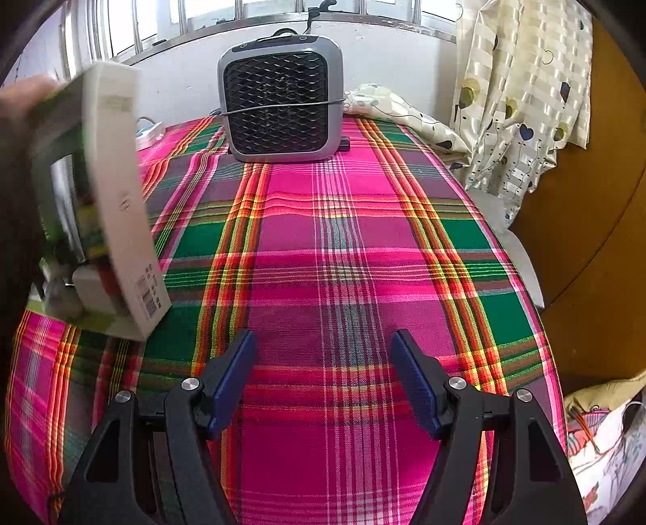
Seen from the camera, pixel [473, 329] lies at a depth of 12.2 centimetres.
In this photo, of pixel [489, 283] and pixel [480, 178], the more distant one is pixel [480, 178].
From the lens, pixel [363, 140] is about 28.0 centimetres away.
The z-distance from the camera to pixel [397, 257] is 15.6 centimetres.
